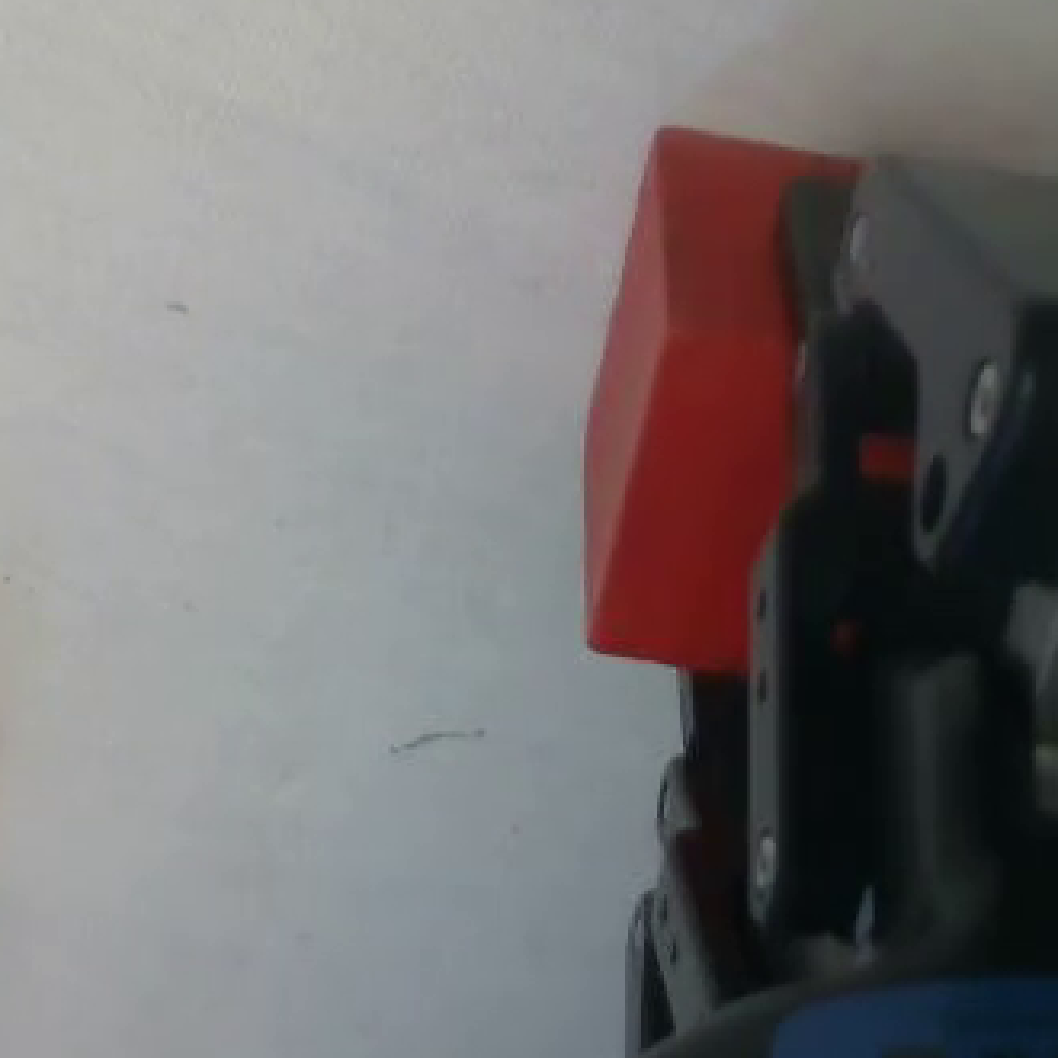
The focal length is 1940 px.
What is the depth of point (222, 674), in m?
0.317
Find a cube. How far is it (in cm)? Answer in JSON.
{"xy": [687, 408], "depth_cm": 22.0}
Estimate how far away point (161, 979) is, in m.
0.371
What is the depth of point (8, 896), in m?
0.355
